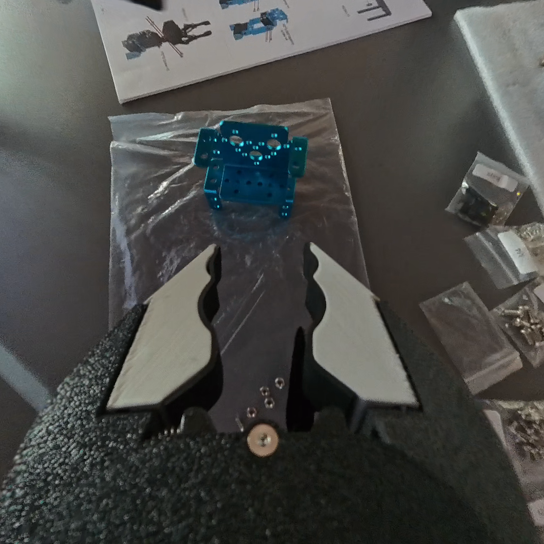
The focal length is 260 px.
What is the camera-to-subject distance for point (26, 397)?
0.158 metres

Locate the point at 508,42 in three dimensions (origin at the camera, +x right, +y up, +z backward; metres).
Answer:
(0.201, 0.196, -0.228)

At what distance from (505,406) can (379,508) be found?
0.175 m

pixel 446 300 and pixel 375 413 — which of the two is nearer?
pixel 375 413

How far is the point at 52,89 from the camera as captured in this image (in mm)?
214

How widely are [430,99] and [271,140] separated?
0.139 meters

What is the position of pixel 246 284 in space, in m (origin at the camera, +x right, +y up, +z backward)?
(-0.018, -0.008, -0.178)

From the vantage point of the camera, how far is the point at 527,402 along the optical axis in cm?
16.2

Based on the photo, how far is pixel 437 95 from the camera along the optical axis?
0.220 metres

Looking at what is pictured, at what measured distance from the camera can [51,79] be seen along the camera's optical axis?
0.709 feet

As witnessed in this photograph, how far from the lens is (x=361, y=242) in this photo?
187 mm

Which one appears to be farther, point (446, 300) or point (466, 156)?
point (466, 156)

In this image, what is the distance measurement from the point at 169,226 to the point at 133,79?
0.458ft

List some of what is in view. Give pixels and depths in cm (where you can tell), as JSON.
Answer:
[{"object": "clear plastic bag", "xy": [163, 203]}, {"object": "blue metal bracket assembly", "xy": [251, 166], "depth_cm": 16.9}]

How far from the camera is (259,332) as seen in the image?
17.0 cm

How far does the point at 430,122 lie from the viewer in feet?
0.699

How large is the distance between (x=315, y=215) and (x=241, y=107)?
112mm

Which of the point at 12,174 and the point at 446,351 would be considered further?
the point at 12,174
